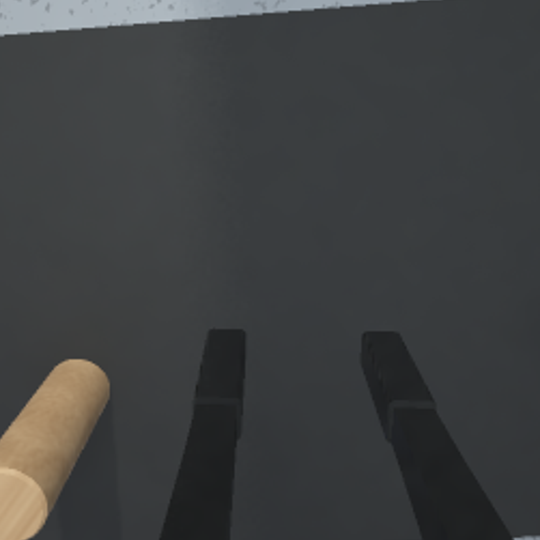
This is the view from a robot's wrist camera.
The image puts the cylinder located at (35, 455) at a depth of 18.3 cm.
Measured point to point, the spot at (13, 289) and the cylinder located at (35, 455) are 7.3 cm apart.
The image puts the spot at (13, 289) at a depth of 21.7 cm.
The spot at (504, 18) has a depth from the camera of 16.6 cm.
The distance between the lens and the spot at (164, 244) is 20.7 cm.
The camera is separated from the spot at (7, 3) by 16.5 cm.
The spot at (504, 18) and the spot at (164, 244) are 17.1 cm apart.
